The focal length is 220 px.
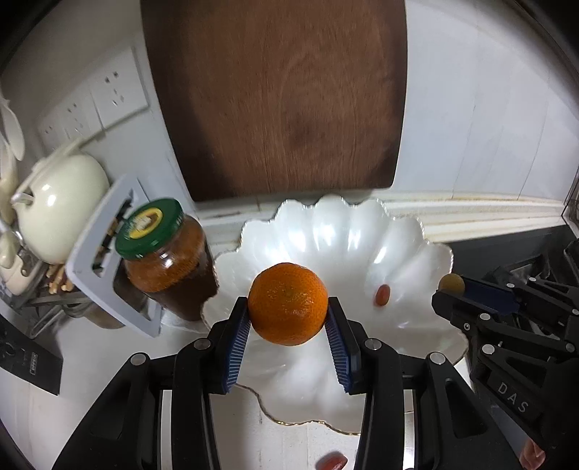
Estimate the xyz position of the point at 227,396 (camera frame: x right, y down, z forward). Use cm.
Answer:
(-6.6, 17.1, 20.2)

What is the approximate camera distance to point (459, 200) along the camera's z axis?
12.27 inches

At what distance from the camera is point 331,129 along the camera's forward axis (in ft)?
0.695

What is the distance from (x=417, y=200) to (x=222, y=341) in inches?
14.26

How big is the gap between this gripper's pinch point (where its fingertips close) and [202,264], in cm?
12.7

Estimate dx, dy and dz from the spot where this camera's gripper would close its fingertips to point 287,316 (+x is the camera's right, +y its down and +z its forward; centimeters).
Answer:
(0.1, -0.2, -3.2)

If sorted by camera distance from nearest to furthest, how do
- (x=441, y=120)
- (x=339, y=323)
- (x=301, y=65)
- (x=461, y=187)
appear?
(x=339, y=323), (x=301, y=65), (x=441, y=120), (x=461, y=187)

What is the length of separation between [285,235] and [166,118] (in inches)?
8.36

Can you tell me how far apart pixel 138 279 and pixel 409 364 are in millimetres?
230

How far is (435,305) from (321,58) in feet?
0.761

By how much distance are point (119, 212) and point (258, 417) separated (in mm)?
295

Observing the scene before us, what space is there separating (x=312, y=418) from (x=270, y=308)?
0.390ft

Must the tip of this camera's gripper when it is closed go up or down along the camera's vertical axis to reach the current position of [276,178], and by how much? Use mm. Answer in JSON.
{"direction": "up", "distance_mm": 114}

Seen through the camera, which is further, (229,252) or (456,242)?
(456,242)

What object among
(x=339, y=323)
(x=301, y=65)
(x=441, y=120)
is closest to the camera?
(x=339, y=323)

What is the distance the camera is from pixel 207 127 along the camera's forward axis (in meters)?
0.206

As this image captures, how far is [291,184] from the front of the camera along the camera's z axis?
26.4cm

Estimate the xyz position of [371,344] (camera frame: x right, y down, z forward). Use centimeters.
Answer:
(3.3, 3.9, 7.6)

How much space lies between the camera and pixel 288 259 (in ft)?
0.975

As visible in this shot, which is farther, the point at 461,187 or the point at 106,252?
the point at 461,187

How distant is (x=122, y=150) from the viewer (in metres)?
0.233

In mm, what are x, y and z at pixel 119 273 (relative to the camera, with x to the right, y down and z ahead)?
(-189, 33, 200)

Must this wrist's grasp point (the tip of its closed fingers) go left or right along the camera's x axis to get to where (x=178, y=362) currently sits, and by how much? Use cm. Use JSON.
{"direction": "left", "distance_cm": 3.8}

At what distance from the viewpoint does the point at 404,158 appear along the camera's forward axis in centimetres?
26.6

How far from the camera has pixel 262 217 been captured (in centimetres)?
33.1

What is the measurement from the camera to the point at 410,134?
0.778 ft

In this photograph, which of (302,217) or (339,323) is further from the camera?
(302,217)
